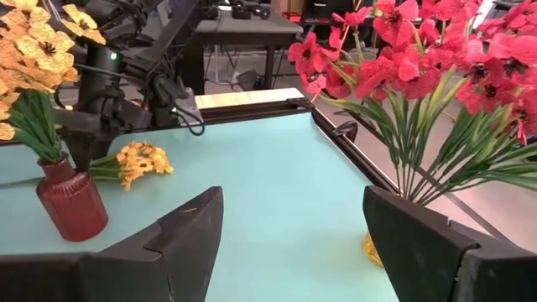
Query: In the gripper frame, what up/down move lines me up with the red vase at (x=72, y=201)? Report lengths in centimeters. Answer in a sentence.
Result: The up/down move of the end effector in its own frame that lines it up with the red vase at (x=72, y=201) is 12cm down.
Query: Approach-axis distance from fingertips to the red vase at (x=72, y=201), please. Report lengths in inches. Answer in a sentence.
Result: The fingertips would draw level with the red vase at (x=72, y=201) after a forward move of 8in.
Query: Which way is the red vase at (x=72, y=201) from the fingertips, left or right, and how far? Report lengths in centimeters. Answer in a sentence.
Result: Relative to the jaws, the side-to-side position of the red vase at (x=72, y=201) is 26cm left.
